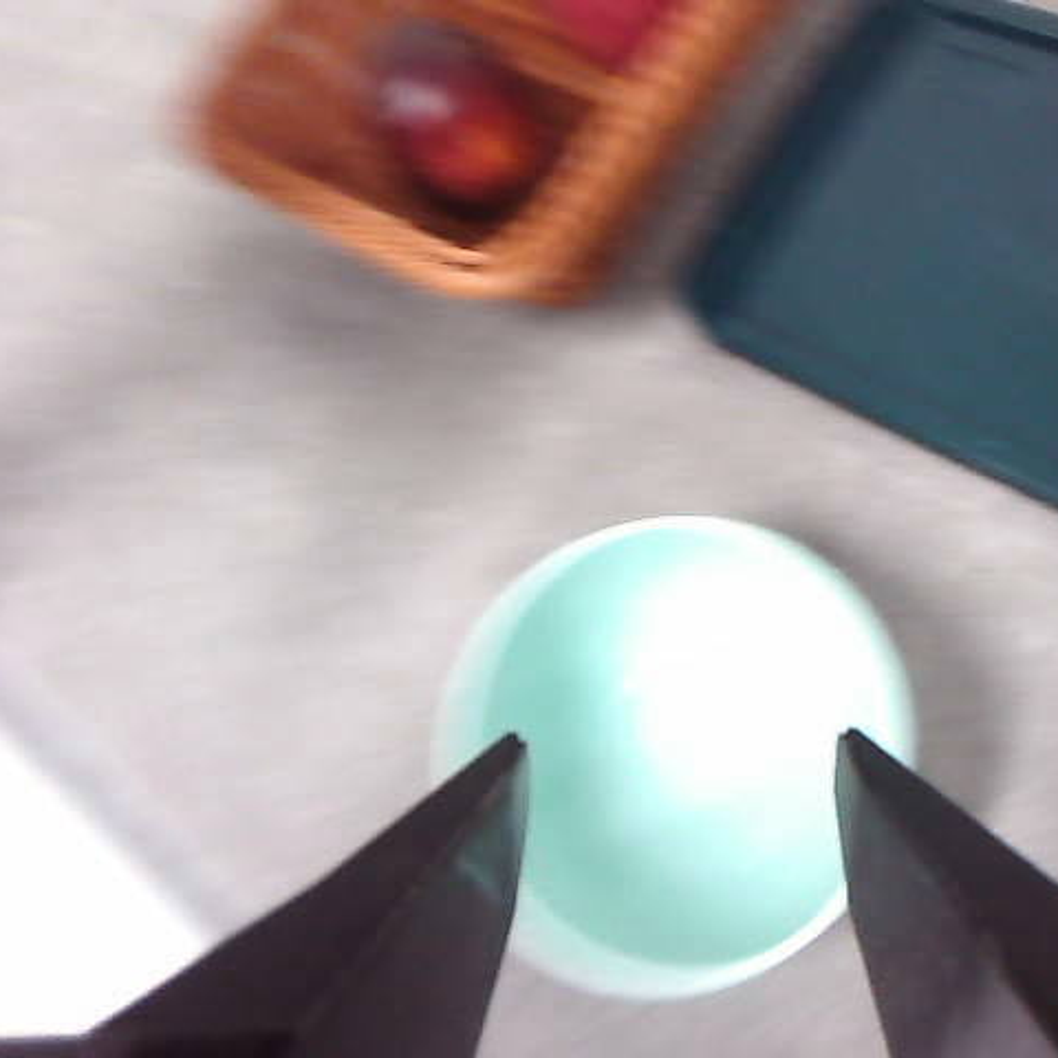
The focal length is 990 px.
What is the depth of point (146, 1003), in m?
0.070
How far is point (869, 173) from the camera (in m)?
0.356
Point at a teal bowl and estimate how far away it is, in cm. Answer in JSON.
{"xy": [682, 666], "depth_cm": 31.8}
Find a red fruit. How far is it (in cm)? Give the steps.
Pixel: (461, 122)
Edge pixels: (402, 155), (509, 74)
Apparent size = √((509 - 402)² + (155 - 74)²) = 134 px
Physical size ≈ 4.8 cm
Depth = focal length × physical size / apparent size = 990 × 4.8 / 134 = 35.5 cm
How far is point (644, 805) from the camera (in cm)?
30.5
